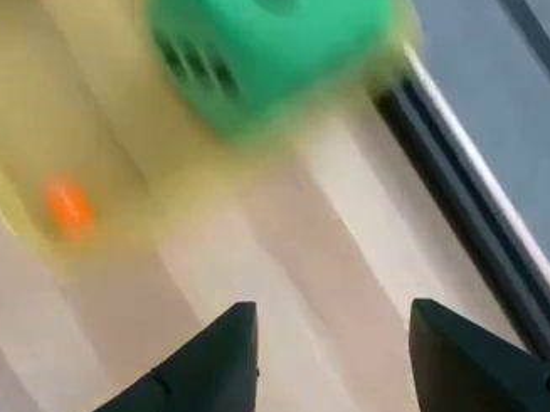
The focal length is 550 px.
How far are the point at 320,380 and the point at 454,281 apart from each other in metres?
0.090

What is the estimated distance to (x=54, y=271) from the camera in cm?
24.0

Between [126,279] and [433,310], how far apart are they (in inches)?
6.90

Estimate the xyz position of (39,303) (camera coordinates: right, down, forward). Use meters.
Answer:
(-0.100, 0.042, 0.235)

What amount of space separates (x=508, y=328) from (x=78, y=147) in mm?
233

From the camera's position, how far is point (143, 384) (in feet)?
0.235

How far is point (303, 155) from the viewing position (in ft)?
0.931

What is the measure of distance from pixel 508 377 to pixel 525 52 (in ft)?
5.340

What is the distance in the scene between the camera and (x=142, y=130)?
0.268m

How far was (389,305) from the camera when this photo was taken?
0.890 feet

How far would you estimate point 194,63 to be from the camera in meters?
0.235

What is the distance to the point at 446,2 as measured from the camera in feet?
4.850

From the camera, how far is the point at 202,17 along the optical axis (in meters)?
0.210

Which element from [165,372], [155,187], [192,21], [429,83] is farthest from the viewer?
[429,83]

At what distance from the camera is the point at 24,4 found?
0.894 feet

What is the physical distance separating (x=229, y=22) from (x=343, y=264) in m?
0.128

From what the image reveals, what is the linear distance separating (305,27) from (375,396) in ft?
0.552

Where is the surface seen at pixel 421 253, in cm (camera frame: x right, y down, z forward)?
(7.6, 2.5, 28.4)

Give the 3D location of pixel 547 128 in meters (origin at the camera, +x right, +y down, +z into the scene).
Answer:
(0.721, -0.204, 1.436)

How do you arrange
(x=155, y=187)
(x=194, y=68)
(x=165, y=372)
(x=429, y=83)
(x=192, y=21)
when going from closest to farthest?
(x=165, y=372) < (x=192, y=21) < (x=194, y=68) < (x=155, y=187) < (x=429, y=83)

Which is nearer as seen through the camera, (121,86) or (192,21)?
(192,21)

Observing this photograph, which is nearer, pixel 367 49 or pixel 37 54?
pixel 367 49

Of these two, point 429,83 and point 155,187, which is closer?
point 155,187
